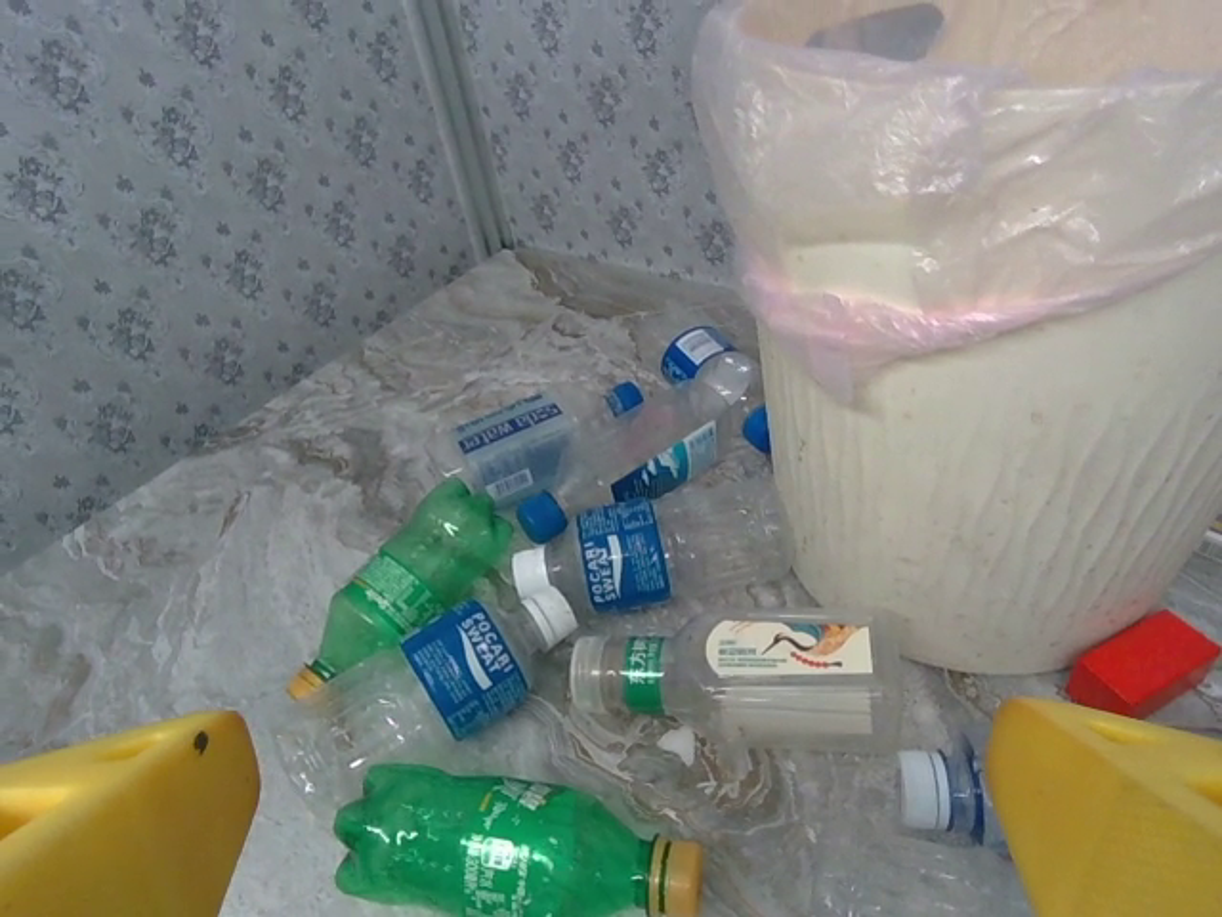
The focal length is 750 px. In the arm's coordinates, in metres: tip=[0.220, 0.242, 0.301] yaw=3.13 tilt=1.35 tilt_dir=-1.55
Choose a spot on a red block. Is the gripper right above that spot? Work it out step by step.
Red block: pixel (1142, 661)
Where the gripper would land: below the image
Error right in the image ≈ 0.214 m
Error up in the image ≈ 0.165 m
Image right, in the arm's axes = (cos(yaw), sin(yaw)) = (cos(3.13), sin(3.13)) = (-1.000, 0.012)
Image up, in the arm's axes = (-sin(yaw), cos(yaw)) = (-0.012, -1.000)
Move = error right × image right + error up × image up = 0.214 × (-1.000, 0.012) + 0.165 × (-0.012, -1.000) = (-0.216, -0.162) m
Target = tip + move = (0.220, 0.242) + (-0.216, -0.162) = (0.004, 0.080) m
Distance to move = √((-0.216)² + (-0.162)²) = 0.270 m
Lined up (within 0.02 m)? 0.270 ≥ 0.02, so no
